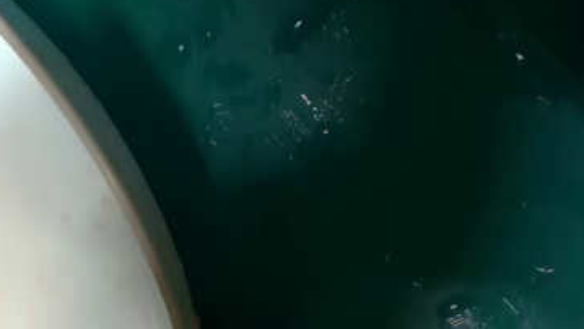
Q1. Depth of pixel column 309, row 285 from the viewer? Roughly is fine. Tell me briefly.
A1. Maybe 3 in.

Q2. depth from camera for pixel column 100, row 240
Roughly is fine. Tell me briefly.
A2. Estimated at 4 in.

Q3. From where this photo was taken, how far away is pixel column 75, row 179? Roughly is fine. Tell me briefly.
A3. The depth is 3 in.

Q4. Guess how far pixel column 531, row 46 is from the lens. Roughly is fine. Tell me briefly.
A4. Roughly 3 in.

Q5. Is pixel column 140, row 44 less than 1 in away from where the picture was taken?
A5. No.

